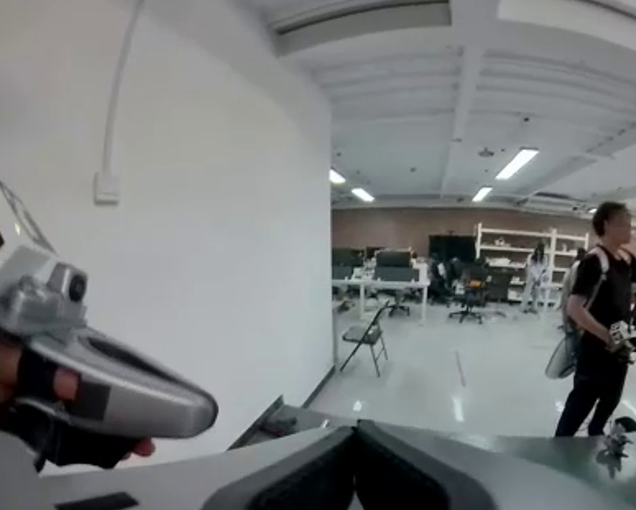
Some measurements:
Work out how far the surface at (368,357) is from the camera's viewpoint.
(A) 4.8 feet
(B) 9.6 feet
-> B
Of the surface at (424,190) and the surface at (143,334), which sits deeper in the scene?
(A) the surface at (143,334)
(B) the surface at (424,190)
-> B
Tell me the distance from the viewpoint to the surface at (313,272).
(A) 1.0 feet
(B) 2.0 feet
(C) 7.1 feet
(D) 3.7 feet
-> C
Is the surface at (534,222) less than 7 feet from the camera?
(A) Yes
(B) No
-> B
what is distance of the surface at (329,259) to the camera
(A) 16.4 feet
(B) 11.7 feet
(C) 8.3 feet
(D) 23.1 feet
-> C
